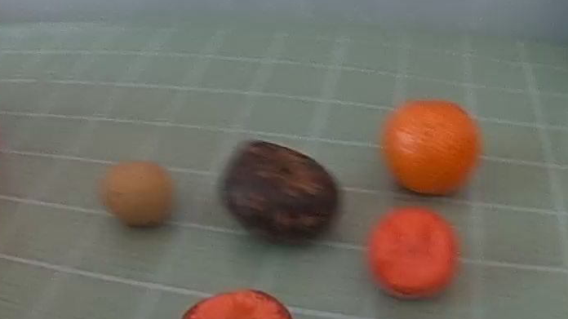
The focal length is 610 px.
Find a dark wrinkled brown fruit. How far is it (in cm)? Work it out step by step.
Position in the image: (279, 191)
Edges: (225, 170), (333, 215)
Apparent size = √((333 − 225)² + (215 − 170)²) = 117 px
Physical size ≈ 4.3 cm
Distance from the camera = focal length × physical size / apparent size = 610 × 4.3 / 117 = 22.4 cm
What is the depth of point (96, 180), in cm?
27.1
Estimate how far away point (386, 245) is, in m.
0.20
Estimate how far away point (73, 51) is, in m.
0.39
